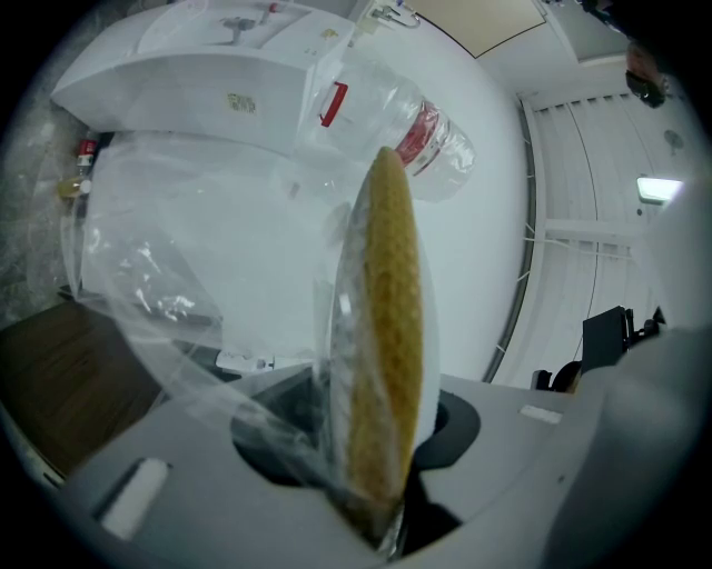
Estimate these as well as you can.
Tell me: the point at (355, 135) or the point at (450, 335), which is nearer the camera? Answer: point at (355, 135)
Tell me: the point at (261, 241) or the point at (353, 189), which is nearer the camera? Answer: point at (261, 241)
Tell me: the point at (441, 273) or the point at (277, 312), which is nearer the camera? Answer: point at (277, 312)
